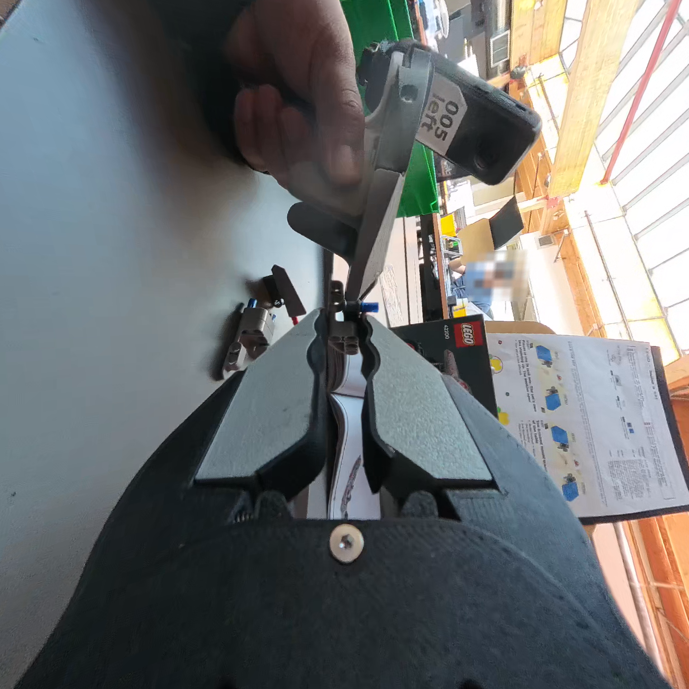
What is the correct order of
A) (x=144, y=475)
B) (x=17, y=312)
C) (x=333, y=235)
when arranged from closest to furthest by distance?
(x=144, y=475) → (x=17, y=312) → (x=333, y=235)

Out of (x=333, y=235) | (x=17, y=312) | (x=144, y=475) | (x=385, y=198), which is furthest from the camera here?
(x=333, y=235)

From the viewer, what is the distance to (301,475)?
0.232 ft

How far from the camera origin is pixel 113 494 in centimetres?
10.9

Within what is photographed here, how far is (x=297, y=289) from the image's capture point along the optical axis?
0.243m

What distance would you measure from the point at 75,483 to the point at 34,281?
0.228 feet

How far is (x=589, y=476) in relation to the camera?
1.462ft

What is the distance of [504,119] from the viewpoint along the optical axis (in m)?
0.183

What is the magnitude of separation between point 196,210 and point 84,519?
0.486 feet

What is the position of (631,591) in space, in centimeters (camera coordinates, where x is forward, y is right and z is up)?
(433.8, 431.0, -370.7)

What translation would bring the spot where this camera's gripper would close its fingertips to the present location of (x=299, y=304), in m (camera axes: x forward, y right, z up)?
(0.053, -0.032, 0.014)

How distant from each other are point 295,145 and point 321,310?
0.103 metres

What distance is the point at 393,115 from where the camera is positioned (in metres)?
0.139

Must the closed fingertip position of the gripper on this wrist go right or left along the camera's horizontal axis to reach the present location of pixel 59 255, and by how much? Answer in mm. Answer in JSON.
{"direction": "left", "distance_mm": 102}

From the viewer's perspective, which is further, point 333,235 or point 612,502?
point 612,502

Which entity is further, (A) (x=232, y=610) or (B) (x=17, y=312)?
(B) (x=17, y=312)

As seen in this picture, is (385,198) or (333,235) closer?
(385,198)

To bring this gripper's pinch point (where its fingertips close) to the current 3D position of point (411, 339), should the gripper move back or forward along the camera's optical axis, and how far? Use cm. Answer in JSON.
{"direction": "forward", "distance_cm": 22.0}

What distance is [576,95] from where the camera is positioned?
4.644m

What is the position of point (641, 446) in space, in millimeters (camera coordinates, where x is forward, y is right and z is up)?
(486, 499, -172)

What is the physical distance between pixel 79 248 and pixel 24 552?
10.1cm

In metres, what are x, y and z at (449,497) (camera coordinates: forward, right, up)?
(0.061, 0.022, -0.032)

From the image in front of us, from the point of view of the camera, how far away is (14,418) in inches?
3.48

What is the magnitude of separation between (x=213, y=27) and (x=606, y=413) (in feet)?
2.197

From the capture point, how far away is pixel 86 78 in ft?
0.390

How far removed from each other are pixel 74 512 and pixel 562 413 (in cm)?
58.0

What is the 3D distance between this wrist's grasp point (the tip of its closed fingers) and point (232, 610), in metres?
0.124
